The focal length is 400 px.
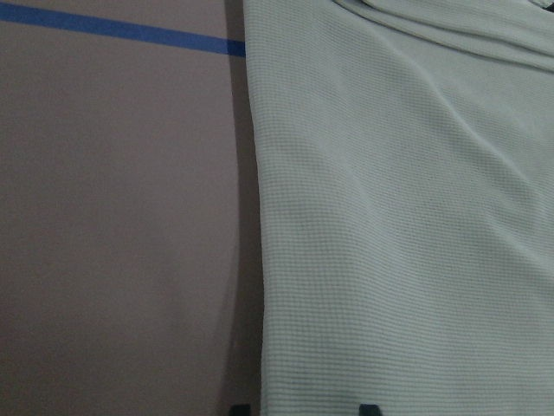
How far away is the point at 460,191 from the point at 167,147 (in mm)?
170

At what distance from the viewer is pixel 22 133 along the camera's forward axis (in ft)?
0.571

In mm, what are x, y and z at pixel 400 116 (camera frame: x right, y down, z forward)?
(74, -56, 242)

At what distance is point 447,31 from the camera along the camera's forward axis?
278 mm

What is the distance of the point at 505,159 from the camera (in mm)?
259

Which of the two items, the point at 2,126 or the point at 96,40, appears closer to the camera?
the point at 2,126

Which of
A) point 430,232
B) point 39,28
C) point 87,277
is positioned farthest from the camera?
point 430,232

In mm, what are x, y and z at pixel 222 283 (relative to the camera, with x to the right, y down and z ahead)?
(-25, 33, 183)

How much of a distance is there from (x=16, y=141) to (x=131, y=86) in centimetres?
5.6

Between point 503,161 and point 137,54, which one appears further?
point 503,161

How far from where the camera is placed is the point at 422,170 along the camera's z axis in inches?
9.28

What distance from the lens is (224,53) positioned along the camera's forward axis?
0.218m

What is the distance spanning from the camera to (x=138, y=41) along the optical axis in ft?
0.669

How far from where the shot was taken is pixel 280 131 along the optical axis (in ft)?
0.682

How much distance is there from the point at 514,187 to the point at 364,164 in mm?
109

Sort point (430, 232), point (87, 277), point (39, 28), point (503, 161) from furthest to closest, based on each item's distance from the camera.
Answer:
point (503, 161)
point (430, 232)
point (39, 28)
point (87, 277)

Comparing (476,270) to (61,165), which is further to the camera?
(476,270)

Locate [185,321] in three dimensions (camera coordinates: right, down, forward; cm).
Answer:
(-3.9, 4.8, 17.3)

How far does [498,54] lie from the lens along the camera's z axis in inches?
11.33

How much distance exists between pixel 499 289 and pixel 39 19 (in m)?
0.278

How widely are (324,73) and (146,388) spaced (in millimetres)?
185

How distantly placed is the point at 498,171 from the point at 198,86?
0.191 metres

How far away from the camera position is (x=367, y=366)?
6.81 inches
